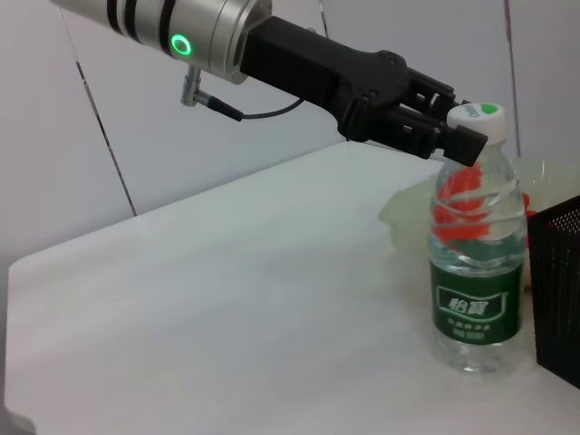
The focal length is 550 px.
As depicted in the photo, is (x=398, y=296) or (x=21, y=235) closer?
(x=398, y=296)

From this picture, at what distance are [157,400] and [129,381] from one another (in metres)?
0.047

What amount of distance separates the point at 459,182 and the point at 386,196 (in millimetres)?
402

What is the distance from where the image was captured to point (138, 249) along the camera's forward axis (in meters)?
0.751

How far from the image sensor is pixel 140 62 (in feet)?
2.761

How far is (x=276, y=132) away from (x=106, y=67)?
29.5 centimetres

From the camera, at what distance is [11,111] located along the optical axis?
0.783 m

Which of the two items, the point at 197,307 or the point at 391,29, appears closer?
the point at 197,307

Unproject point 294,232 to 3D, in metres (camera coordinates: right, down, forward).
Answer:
(-0.001, 0.017, 0.684)

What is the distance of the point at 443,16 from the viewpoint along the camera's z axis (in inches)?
27.24

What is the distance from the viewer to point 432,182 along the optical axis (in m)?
0.590

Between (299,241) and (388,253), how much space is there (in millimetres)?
123

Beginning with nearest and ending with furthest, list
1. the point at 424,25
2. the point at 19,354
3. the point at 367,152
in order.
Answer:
1. the point at 19,354
2. the point at 424,25
3. the point at 367,152

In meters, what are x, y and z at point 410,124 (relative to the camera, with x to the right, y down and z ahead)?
(0.067, -0.055, 0.319)

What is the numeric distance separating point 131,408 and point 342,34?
68.9 centimetres

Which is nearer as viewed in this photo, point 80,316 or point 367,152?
point 80,316

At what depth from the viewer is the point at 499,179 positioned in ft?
1.049

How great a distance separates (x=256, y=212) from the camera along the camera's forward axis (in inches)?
30.72

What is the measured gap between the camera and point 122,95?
0.844 meters

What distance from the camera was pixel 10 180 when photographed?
31.83 inches

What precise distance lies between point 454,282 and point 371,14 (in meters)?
0.583

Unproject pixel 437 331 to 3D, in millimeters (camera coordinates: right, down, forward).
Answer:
(102, 82, 400)

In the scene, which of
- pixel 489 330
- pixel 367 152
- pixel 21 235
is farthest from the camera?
pixel 367 152
